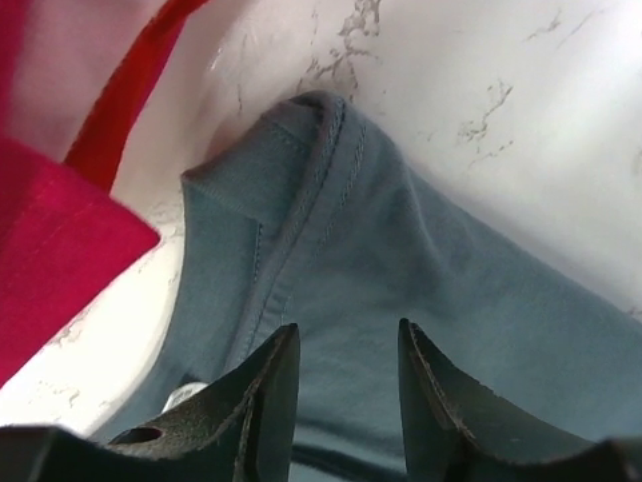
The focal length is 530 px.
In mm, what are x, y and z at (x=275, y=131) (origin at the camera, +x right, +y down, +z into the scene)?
(-11, -27, 132)

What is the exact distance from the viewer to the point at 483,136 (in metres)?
0.151

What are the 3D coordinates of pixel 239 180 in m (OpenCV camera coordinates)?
(-0.020, -0.015, 0.134)

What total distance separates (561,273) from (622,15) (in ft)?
0.252

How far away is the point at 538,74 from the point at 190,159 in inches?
3.95

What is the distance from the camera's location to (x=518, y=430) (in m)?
0.073

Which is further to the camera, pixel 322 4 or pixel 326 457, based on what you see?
pixel 326 457

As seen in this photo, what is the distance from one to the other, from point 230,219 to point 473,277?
7.4 centimetres

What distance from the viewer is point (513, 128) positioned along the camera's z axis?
150 mm

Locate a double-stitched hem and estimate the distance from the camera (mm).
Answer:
[342, 150], 132 mm

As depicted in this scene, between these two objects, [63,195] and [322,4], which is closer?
[63,195]

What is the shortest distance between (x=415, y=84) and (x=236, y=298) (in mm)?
80

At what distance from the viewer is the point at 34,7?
0.223 ft

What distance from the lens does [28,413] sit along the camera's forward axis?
0.184m

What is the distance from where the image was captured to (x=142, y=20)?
85 mm

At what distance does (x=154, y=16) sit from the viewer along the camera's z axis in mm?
86

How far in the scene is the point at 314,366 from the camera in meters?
0.165

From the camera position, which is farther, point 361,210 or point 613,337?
point 613,337
